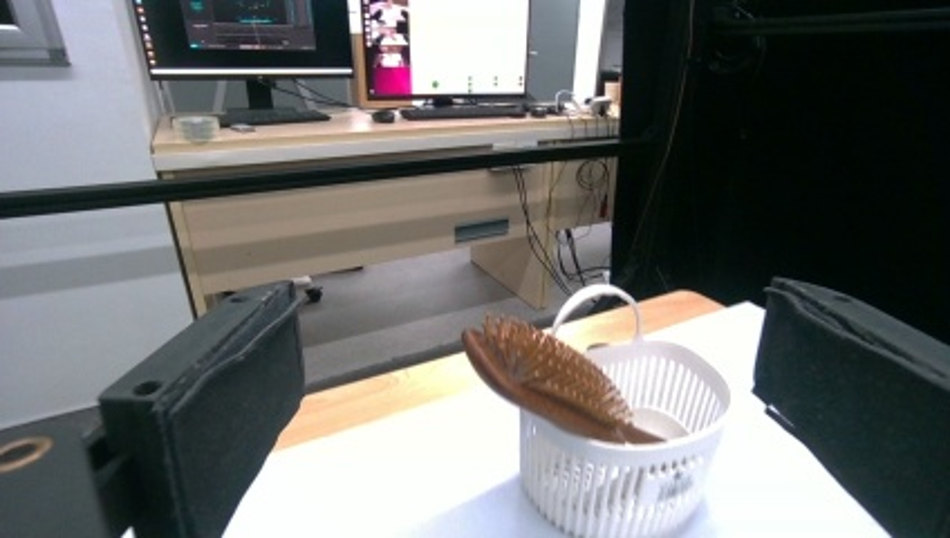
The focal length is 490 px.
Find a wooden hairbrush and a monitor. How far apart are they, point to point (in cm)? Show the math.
Wooden hairbrush: pixel (532, 368), depth ~ 29.7 cm
Monitor: pixel (444, 52), depth ~ 171.2 cm
Difference in the image plane ~ 83.7 cm
Depth difference = 171.2 - 29.7 = 141.5 cm
Straight-line distance = sqrt(difference in the image plane**2 + depth difference**2) = sqrt(83.7**2 + 141.5**2) = 164.4 cm
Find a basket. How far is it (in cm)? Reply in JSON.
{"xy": [612, 489], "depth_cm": 32.4}
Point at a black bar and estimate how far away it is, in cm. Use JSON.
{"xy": [155, 191], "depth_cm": 92.8}
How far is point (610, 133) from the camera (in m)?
1.750
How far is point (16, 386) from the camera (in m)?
1.197
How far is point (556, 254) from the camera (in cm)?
192.2
